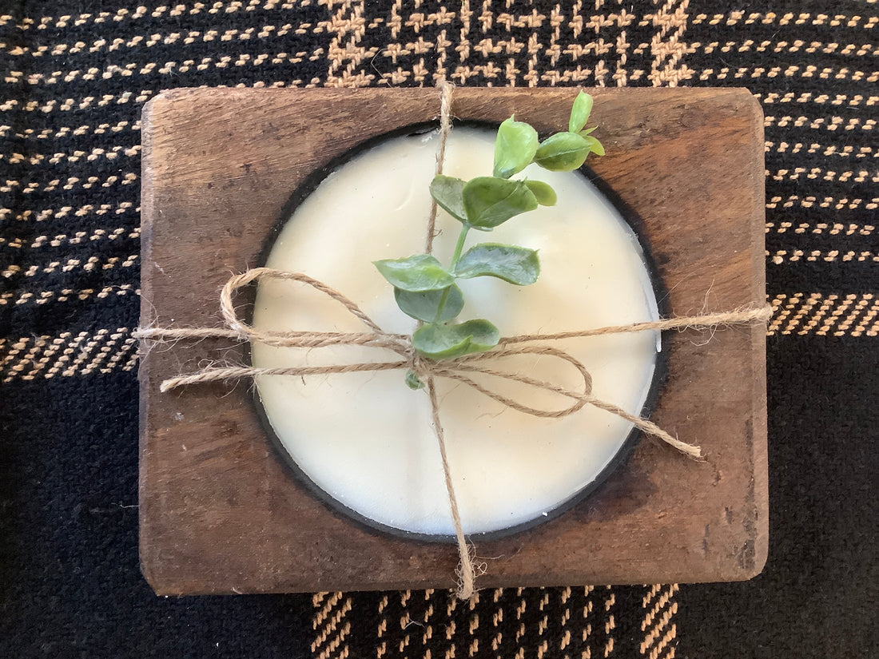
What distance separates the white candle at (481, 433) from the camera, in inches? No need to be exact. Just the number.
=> 8
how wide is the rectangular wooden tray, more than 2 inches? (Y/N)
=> Y
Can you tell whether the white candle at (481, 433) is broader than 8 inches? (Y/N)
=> N
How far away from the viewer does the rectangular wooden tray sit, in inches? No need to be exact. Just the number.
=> 8
